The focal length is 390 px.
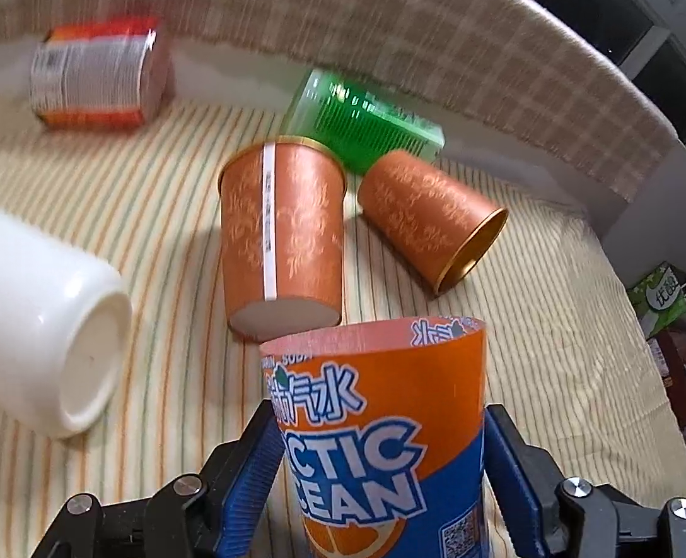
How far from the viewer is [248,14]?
0.787 ft

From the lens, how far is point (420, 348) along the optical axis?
0.263 feet

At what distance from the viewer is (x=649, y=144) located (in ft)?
1.17

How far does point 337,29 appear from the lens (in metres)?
0.26

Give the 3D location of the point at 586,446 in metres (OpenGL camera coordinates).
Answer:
(0.185, -0.125, -0.233)

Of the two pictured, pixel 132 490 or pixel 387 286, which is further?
pixel 387 286

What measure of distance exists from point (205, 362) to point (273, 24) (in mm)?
246

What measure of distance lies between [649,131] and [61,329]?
1.836 ft

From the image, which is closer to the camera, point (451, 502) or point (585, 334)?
point (451, 502)

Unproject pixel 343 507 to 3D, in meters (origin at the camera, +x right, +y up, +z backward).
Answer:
(-0.001, -0.053, -0.080)

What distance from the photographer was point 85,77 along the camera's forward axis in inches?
7.69

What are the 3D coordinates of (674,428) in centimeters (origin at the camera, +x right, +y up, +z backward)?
(37.6, -16.3, -29.6)

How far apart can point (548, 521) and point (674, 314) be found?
84.8 centimetres

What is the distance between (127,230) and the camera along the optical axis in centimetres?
20.7

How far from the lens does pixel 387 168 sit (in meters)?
0.26

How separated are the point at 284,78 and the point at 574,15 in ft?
3.68

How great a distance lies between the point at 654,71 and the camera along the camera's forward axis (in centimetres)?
93.0

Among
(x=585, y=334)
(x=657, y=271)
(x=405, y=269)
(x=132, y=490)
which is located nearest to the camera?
(x=132, y=490)

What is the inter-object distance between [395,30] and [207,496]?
32.2 cm

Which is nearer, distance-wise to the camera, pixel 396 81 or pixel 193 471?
pixel 193 471

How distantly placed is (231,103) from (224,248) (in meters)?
0.19

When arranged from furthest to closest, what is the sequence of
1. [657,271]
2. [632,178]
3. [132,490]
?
1. [657,271]
2. [632,178]
3. [132,490]

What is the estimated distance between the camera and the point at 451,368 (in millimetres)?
82
